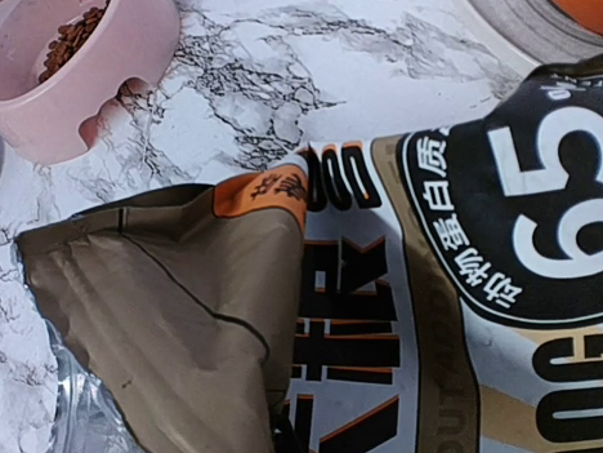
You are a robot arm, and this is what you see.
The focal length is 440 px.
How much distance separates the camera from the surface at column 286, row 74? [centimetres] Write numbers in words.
Twenty-four centimetres
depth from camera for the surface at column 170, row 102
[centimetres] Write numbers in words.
Twenty-five centimetres
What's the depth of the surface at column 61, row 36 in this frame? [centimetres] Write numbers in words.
Twenty-eight centimetres
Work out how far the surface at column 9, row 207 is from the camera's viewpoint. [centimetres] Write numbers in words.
Twenty-six centimetres
